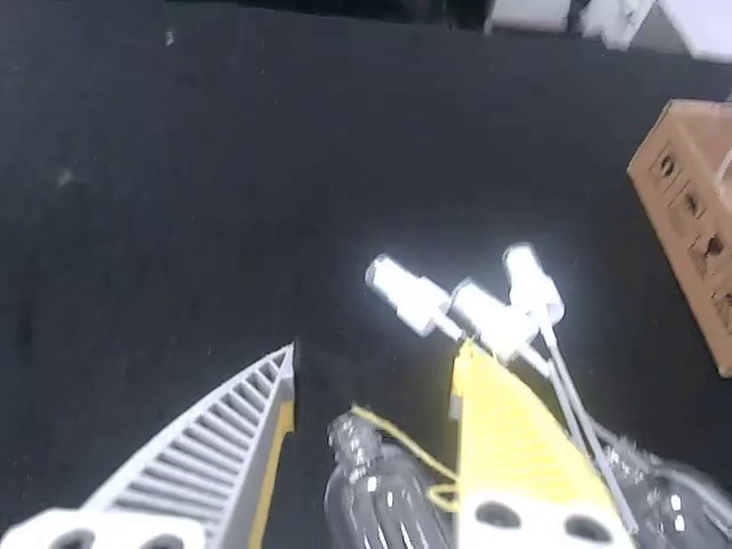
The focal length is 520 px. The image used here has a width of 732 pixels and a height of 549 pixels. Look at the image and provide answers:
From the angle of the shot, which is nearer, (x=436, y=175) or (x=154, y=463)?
(x=154, y=463)

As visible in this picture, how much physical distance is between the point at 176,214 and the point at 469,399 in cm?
22.9

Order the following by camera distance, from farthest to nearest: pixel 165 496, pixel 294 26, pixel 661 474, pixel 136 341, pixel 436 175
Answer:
pixel 294 26 → pixel 436 175 → pixel 136 341 → pixel 661 474 → pixel 165 496

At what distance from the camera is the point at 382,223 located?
0.996 feet

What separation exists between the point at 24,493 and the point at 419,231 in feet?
0.735

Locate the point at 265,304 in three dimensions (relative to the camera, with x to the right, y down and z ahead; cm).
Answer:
(-4.4, 1.9, 26.4)

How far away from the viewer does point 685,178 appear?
11.64 inches

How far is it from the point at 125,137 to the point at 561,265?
0.900 ft

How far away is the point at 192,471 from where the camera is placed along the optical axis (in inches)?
3.39

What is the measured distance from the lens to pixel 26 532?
0.068 metres

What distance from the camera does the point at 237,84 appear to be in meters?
0.367

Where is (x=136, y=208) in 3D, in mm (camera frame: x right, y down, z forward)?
(-122, -33, 293)

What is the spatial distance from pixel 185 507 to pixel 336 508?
12.7 cm

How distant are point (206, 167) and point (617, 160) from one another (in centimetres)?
27.2

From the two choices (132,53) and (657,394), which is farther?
(132,53)

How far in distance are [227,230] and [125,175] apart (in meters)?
0.074

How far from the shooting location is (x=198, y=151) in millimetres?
324

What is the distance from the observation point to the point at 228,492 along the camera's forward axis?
0.274ft

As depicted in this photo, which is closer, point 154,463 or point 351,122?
point 154,463

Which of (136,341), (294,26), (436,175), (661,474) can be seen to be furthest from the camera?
(294,26)

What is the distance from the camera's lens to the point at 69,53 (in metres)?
0.374

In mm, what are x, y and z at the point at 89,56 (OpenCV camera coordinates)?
(-188, -151, 372)

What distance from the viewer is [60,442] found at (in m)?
0.218
